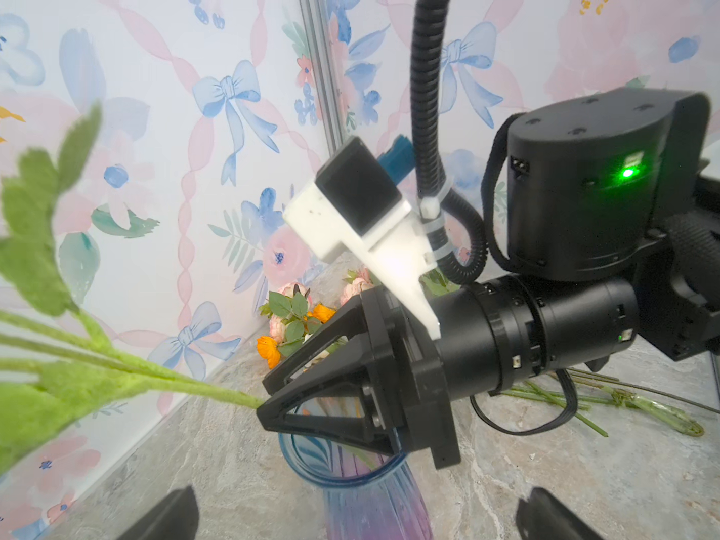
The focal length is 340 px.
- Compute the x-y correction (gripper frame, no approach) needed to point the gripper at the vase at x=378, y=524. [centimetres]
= 1.7 right and 16.7 down
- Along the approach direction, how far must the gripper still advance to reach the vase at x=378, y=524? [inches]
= 4.1
